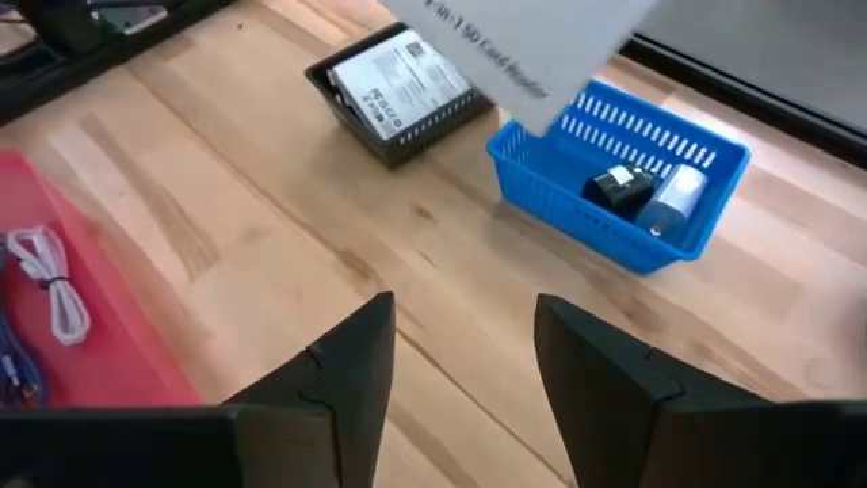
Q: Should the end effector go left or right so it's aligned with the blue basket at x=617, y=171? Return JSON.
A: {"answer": "right"}
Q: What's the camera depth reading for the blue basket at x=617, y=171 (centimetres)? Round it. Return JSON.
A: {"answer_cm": 33}
